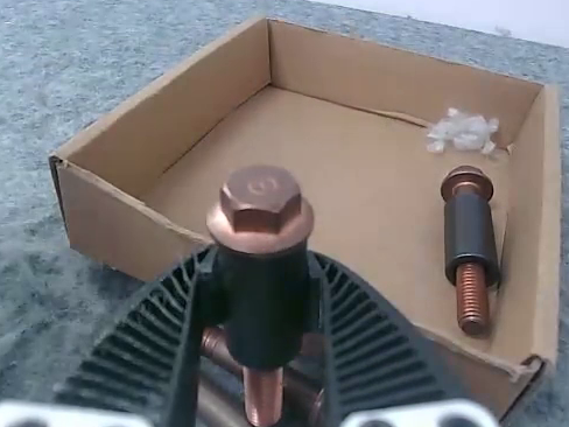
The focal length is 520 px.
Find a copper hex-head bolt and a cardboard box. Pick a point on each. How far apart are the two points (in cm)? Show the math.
Copper hex-head bolt: pixel (472, 267), depth ≈ 18.2 cm
Cardboard box: pixel (332, 109), depth ≈ 28.5 cm
Gap in the image plane ≈ 7.5 cm
Depth gap = 28.5 − 18.2 = 10.3 cm
Distance = √(gap in the image plane² + depth gap²) = √(7.5² + 10.3²) = 12.7 cm
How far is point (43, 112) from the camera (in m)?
0.275
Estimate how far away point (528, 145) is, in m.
0.225
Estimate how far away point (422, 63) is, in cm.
26.2
